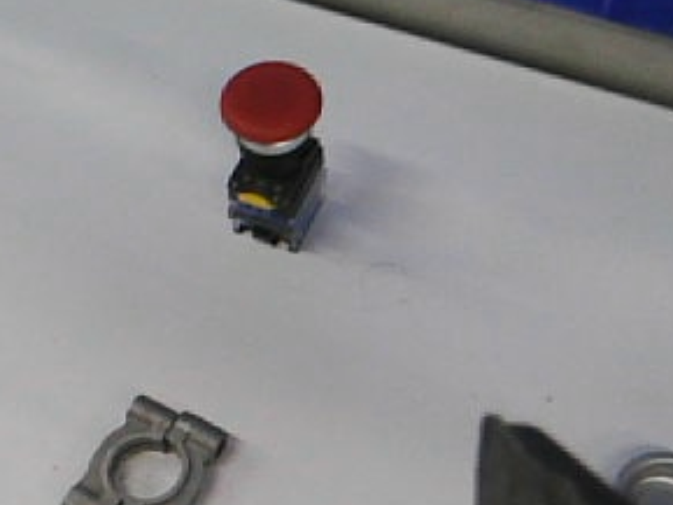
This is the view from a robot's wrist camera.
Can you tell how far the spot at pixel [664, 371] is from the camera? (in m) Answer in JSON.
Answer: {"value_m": 0.442}
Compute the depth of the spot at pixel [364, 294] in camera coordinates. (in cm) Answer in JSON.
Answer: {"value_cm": 46.0}
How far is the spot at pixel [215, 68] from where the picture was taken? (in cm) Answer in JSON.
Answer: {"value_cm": 52.5}
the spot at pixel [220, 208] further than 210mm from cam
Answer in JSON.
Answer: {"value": true}
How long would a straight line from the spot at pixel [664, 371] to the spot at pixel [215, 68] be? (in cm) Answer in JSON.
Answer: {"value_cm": 23.1}
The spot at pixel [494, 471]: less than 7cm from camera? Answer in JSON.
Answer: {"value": false}
